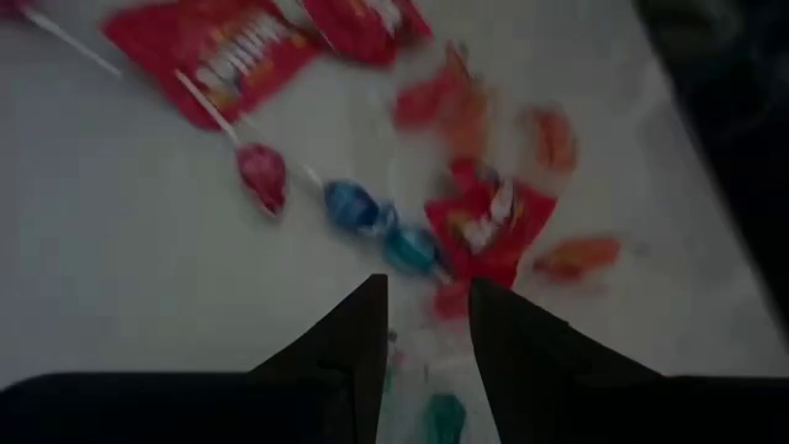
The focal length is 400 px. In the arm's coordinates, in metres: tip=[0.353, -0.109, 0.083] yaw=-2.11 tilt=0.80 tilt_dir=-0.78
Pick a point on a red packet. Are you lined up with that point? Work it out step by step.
Red packet: pixel (226, 41)
Going straight down, the gripper lands at: (378, 338)
Gap right in the image ≈ -0.085 m
Gap up in the image ≈ 0.140 m
Image right, in the arm's axes = (cos(yaw), sin(yaw)) = (cos(-2.11), sin(-2.11)) = (-0.513, -0.858)
Image up, in the arm's axes = (-sin(yaw), cos(yaw)) = (0.858, -0.513)
Move = gap right × image right + gap up × image up = -0.085 × (-0.513, -0.858) + 0.140 × (0.858, -0.513) = (0.164, 0.001) m
Goal = tip + move = (0.353, -0.109) + (0.164, 0.001) = (0.517, -0.108) m
Length of the move = √(0.164² + 0.001²) = 0.164 m
Lined up (within 0.02 m)? 0.164 ≥ 0.02, so no
